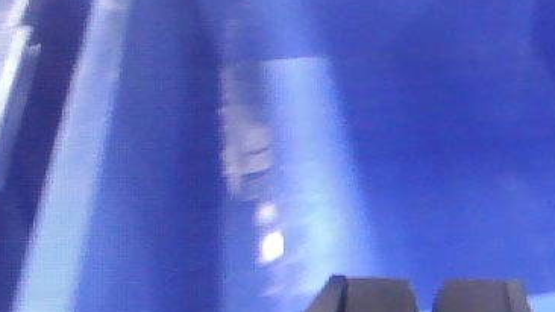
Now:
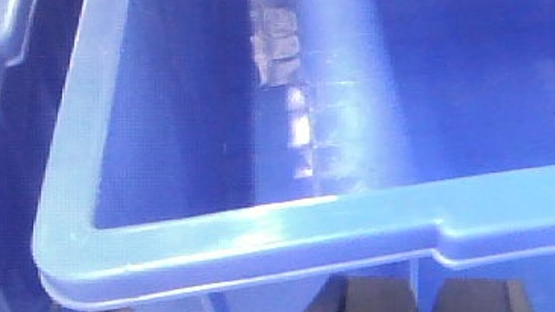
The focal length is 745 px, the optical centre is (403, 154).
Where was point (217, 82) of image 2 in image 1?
[188, 199]
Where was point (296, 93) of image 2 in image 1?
[265, 208]
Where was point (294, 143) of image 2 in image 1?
[263, 258]
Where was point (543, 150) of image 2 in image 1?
[510, 266]
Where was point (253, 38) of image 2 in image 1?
[224, 153]
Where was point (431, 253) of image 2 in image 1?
out of view
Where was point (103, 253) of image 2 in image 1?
out of view
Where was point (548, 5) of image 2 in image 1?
[511, 122]
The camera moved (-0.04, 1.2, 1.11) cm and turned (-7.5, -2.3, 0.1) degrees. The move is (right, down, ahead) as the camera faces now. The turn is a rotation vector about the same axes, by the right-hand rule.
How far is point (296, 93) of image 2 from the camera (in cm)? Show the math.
Match in image 1: (265, 208)
Lens distortion: small
Without the rotation = (265, 208) rotated by (7.5, 2.3, -0.1) degrees = (296, 111)
Disparity in y = 111 - 93 = 18 px
Pixels from centre = 111 - 154 = -43 px
Depth = (focal length · move down - pixels from centre · move ahead) / disparity = (745 · 1.2 - (-43) · 1.11) / 18 = (894 - (-47.73)) / 18 = 941.73 / 18 = 52.3 cm
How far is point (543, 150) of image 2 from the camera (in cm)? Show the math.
Match in image 1: (510, 266)
Lens distortion: small
Without the rotation = (510, 266) rotated by (7.5, 2.3, -0.1) degrees = (540, 168)
Disparity in y = 168 - 150 = 18 px
Pixels from centre = 168 - 154 = 14 px
Depth = (focal length · move down - pixels from centre · move ahead) / disparity = (745 · 1.2 - 14 · 1.11) / 18 = (894 - 15.54) / 18 = 878.46 / 18 = 48.8 cm
